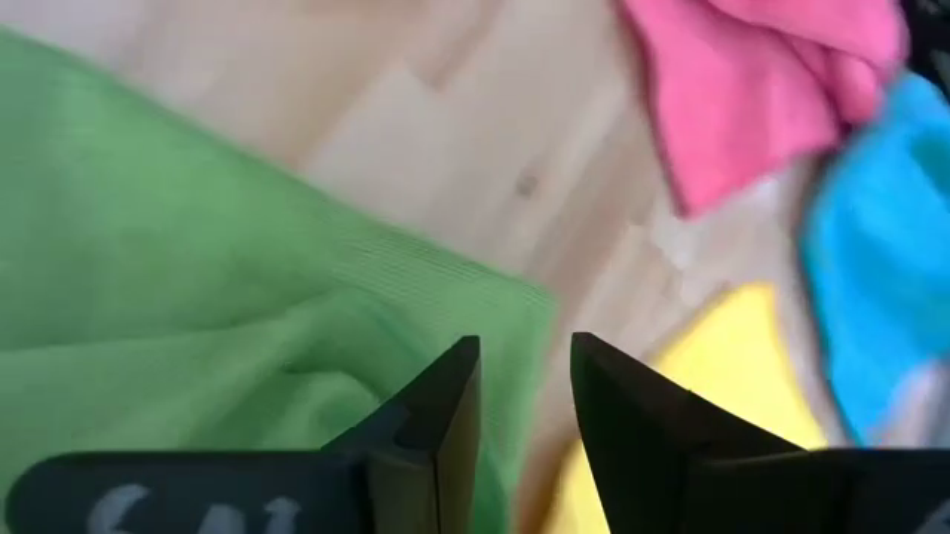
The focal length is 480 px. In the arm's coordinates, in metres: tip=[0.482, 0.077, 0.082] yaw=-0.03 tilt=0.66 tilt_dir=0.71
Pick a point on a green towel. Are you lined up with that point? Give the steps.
Green towel: pixel (226, 312)
Where the gripper would land if lowered vertically: (410, 340)
Error right in the picture ≈ -0.058 m
Error up in the picture ≈ 0.010 m
Picture right, in the arm's axes = (cos(yaw), sin(yaw)) = (cos(-0.03), sin(-0.03)) = (1.000, -0.030)
Picture up, in the arm's axes = (-sin(yaw), cos(yaw)) = (0.030, 1.000)
Move = error right × picture right + error up × picture up = -0.058 × (1.000, -0.030) + 0.010 × (0.030, 1.000) = (-0.058, 0.012) m
Goal = tip + move = (0.482, 0.077) + (-0.058, 0.012) = (0.424, 0.089) m
Length of the move = √((-0.058)² + 0.012²) = 0.059 m
Lined up (within 0.02 m)? 0.059 ≥ 0.02, so no
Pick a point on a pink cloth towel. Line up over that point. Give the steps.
Pink cloth towel: pixel (774, 68)
Where the gripper would land if lowered vertically: (410, 340)
Error right in the picture ≈ 0.211 m
Error up in the picture ≈ 0.147 m
Picture right, in the arm's axes = (cos(yaw), sin(yaw)) = (cos(-0.03), sin(-0.03)) = (1.000, -0.030)
Picture up, in the arm's axes = (-sin(yaw), cos(yaw)) = (0.030, 1.000)
Move = error right × picture right + error up × picture up = 0.211 × (1.000, -0.030) + 0.147 × (0.030, 1.000) = (0.215, 0.141) m
Goal = tip + move = (0.482, 0.077) + (0.215, 0.141) = (0.697, 0.218) m
Length of the move = √(0.215² + 0.141²) = 0.257 m
Already lined up (within 0.02 m)? 0.257 ≥ 0.02, so no
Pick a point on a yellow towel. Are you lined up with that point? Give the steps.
Yellow towel: pixel (728, 362)
Where the gripper would land if lowered vertically: (410, 340)
Error right in the picture ≈ 0.194 m
Error up in the picture ≈ -0.018 m
Picture right, in the arm's axes = (cos(yaw), sin(yaw)) = (cos(-0.03), sin(-0.03)) = (1.000, -0.030)
Picture up, in the arm's axes = (-sin(yaw), cos(yaw)) = (0.030, 1.000)
Move = error right × picture right + error up × picture up = 0.194 × (1.000, -0.030) + (-0.018) × (0.030, 1.000) = (0.193, -0.024) m
Goal = tip + move = (0.482, 0.077) + (0.193, -0.024) = (0.675, 0.053) m
Length of the move = √(0.193² + (-0.024)²) = 0.194 m
Lined up (within 0.02 m)? 0.194 ≥ 0.02, so no
